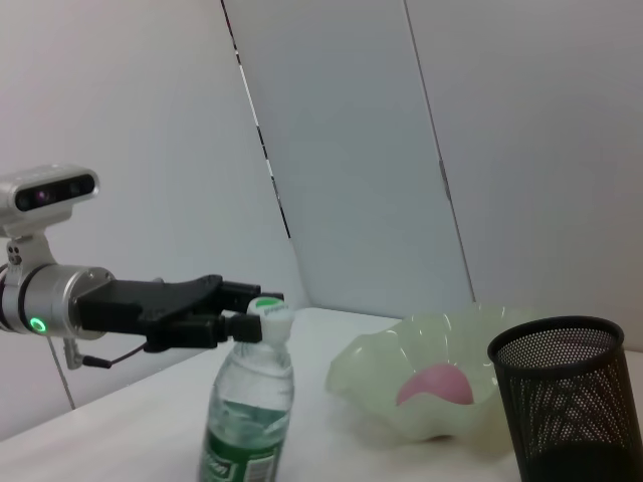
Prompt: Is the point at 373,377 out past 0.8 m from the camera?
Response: no

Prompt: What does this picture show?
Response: It shows a robot gripper holding a plastic bottle with a green label near a pale wavy bowl and a black mesh container on a white table.

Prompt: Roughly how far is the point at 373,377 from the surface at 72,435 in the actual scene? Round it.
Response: They're about 0.40 m apart.

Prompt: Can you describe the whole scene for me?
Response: A robot arm with a black gripper and a camera mounted on it is holding a clear plastic bottle by its cap over a white surface. To the right are a pale green, wavy-edged bowl with something pink in it and a black mesh cup. Plain white panels stand behind everything.

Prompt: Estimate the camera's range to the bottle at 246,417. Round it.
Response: It's roughly 0.43 m from the lens.

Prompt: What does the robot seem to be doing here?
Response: Picking up or moving a bottle

